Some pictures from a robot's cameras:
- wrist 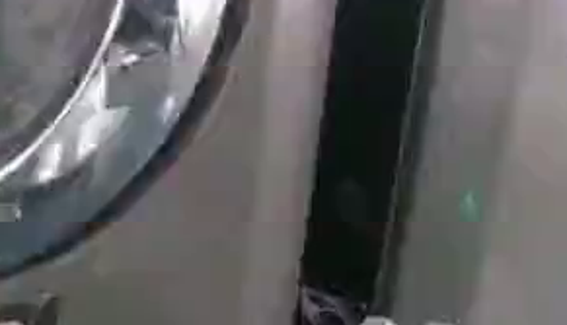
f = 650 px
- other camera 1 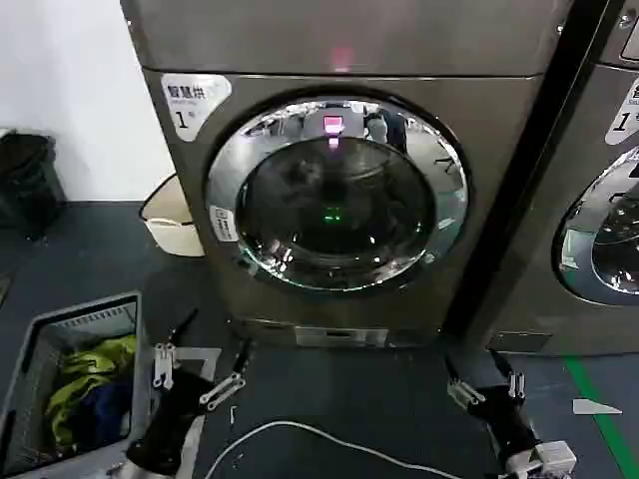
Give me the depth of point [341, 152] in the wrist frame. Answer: Approximately 20.0 inches
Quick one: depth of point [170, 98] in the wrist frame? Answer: Approximately 18.3 inches
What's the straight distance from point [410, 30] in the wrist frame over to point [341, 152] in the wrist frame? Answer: Approximately 4.0 inches
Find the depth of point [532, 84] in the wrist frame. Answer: Approximately 18.5 inches
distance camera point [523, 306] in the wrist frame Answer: Approximately 19.8 inches
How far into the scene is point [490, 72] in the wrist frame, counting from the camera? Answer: Approximately 18.5 inches
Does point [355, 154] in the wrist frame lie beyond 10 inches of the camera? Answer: Yes
